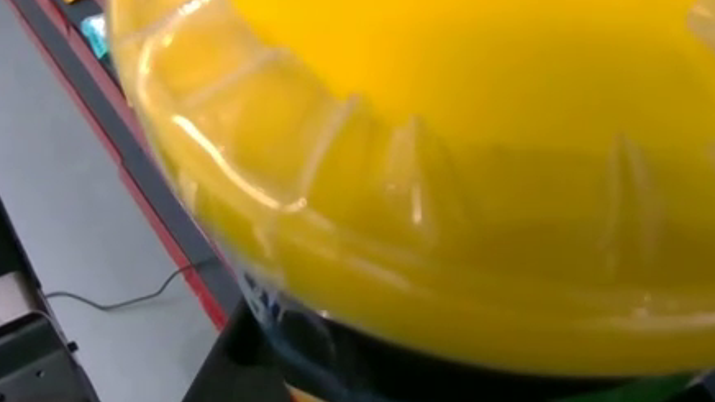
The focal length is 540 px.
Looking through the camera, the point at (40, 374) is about 0.44 meters away.
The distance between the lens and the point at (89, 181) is 1.51 meters.
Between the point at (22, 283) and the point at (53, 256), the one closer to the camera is the point at (22, 283).
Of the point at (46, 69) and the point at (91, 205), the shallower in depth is the point at (91, 205).
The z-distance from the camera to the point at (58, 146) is 1.59 meters.
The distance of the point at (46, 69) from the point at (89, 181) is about 0.51 meters.
